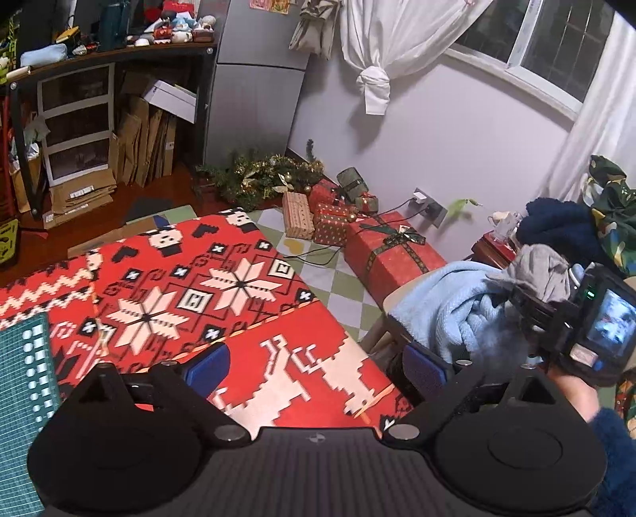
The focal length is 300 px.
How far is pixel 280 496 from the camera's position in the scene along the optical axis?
0.041m

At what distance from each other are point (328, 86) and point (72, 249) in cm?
148.1

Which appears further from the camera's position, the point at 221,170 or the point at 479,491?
the point at 221,170

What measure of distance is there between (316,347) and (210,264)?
0.588 ft

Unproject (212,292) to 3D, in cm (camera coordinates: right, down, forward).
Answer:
(-13.1, 1.9, 35.0)

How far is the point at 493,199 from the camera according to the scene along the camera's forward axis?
3.148ft

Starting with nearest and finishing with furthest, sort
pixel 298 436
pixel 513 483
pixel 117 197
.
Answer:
pixel 513 483
pixel 298 436
pixel 117 197

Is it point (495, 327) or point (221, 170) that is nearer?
point (495, 327)

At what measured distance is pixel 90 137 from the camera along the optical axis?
44.40 inches

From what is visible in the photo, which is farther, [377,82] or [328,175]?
[328,175]

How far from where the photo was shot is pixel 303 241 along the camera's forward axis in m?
1.279

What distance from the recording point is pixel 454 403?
0.069m

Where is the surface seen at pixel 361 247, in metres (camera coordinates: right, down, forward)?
(0.160, -0.112, 1.091)

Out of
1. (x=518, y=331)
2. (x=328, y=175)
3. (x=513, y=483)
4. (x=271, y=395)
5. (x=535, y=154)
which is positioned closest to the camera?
(x=513, y=483)

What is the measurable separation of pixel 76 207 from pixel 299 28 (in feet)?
4.556

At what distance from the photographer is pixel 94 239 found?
97.9 cm

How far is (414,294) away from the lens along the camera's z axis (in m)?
0.459

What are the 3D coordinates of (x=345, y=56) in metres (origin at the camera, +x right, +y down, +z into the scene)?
(0.129, -1.051, 1.119)

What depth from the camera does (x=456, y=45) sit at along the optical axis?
871mm

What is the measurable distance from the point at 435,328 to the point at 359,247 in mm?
713

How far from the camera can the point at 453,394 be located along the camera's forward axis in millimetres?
73

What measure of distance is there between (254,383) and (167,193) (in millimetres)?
1341

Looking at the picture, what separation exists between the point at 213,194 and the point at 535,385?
148.8 cm
